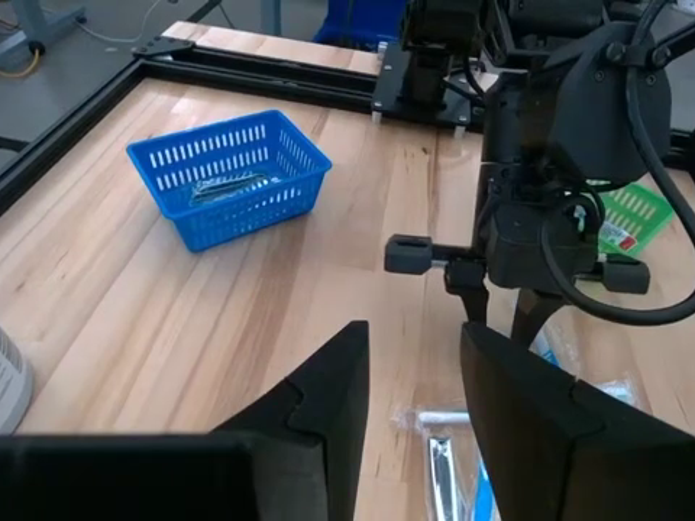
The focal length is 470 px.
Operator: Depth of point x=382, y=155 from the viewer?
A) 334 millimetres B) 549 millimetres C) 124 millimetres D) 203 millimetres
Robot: B
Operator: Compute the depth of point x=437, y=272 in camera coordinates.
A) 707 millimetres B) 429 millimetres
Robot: B
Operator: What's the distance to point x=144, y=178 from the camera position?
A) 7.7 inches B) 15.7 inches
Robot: B
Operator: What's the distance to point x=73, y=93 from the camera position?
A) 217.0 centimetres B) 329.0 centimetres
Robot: A
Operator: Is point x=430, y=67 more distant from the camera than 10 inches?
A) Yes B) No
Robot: A
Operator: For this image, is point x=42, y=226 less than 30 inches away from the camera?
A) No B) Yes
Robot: B
